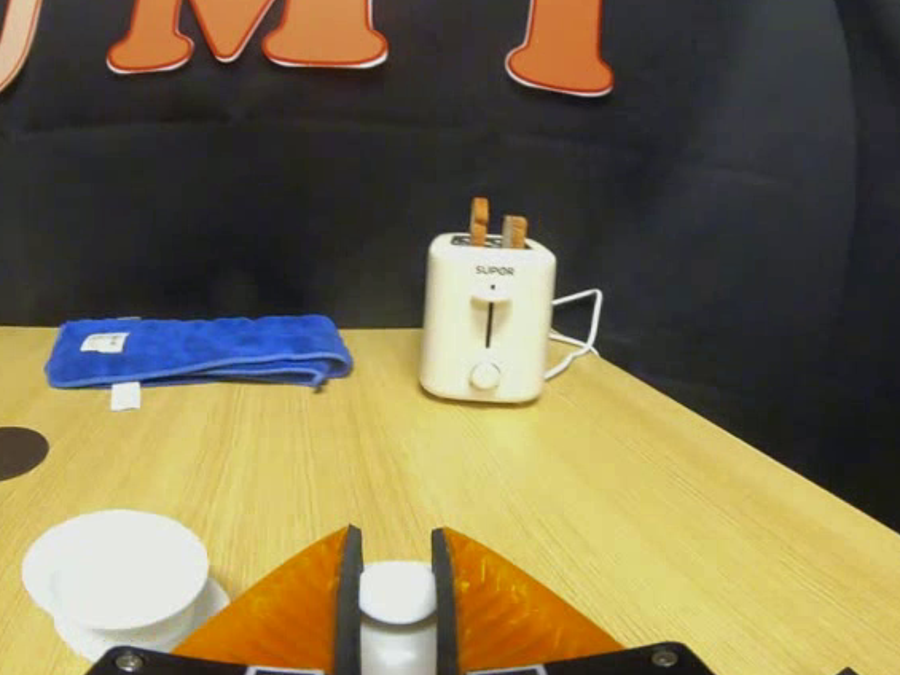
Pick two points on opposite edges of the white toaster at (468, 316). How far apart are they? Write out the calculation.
Physical span ≈ 12.7 cm
Edges: (424, 313), (549, 322)
Span in pixels = √((549 − 424)² + (322 − 313)²) = 125 px
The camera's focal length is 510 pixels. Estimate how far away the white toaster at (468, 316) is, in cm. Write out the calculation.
Distance = focal length × physical span / span in pixels = 510 × 12.7 / 125 = 51.8 cm
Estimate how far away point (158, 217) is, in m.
0.656
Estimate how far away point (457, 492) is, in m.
0.354
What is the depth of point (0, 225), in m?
0.602
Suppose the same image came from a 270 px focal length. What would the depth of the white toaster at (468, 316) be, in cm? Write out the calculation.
Distance = focal length × physical span / span in pixels = 270 × 12.7 / 125 = 27.4 cm
